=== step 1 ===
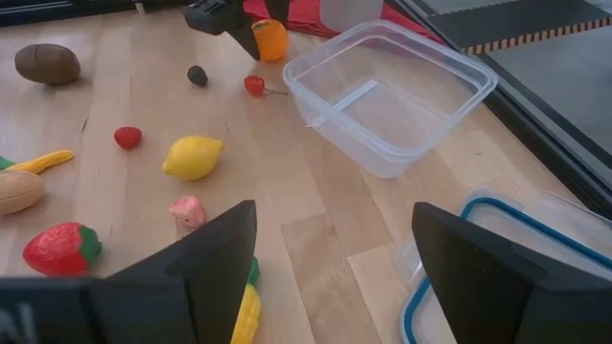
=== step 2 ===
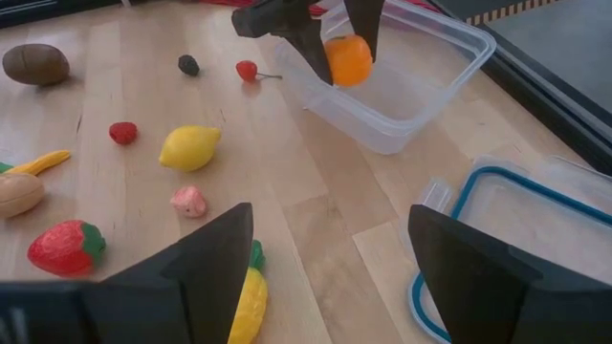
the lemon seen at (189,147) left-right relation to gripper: Left.
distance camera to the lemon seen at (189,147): 293 mm.
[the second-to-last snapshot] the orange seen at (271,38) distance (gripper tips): 374 mm.
